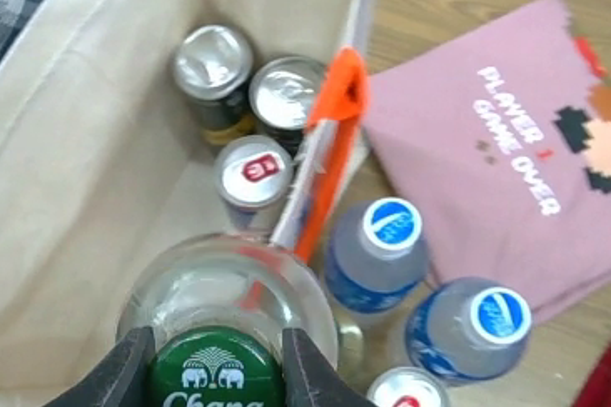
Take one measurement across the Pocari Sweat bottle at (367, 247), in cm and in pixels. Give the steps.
True size ≈ 6.0 cm
Endpoints: (338, 218), (409, 289)
Size in pixels = √((409 - 338)² + (289 - 218)²) = 100 px
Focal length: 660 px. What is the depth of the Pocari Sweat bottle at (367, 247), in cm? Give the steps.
Distance = focal length · true size / size in pixels = 660 · 6.0 / 100 = 39.6 cm
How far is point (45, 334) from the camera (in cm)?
49.4
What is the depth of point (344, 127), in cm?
34.5
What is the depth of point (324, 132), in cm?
32.1
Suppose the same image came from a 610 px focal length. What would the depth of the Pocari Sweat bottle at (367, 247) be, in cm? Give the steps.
Distance = focal length · true size / size in pixels = 610 · 6.0 / 100 = 36.6 cm
